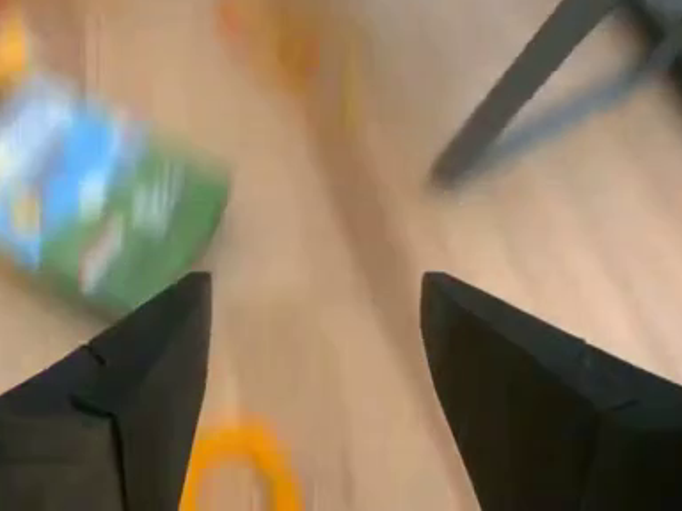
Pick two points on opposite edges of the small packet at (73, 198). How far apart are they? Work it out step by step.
Real size ≈ 7.5 cm
Edges: (32, 273), (119, 116)
Size in pixels = √((119 - 32)² + (273 - 116)²) = 179 px
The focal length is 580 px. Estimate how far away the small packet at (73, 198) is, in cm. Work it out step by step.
Depth = focal length × real size / size in pixels = 580 × 7.5 / 179 = 24.3 cm
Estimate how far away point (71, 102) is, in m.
0.245
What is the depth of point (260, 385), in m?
0.233
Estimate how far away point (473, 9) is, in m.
0.379
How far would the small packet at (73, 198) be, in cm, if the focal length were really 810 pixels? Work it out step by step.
Depth = focal length × real size / size in pixels = 810 × 7.5 / 179 = 33.9 cm
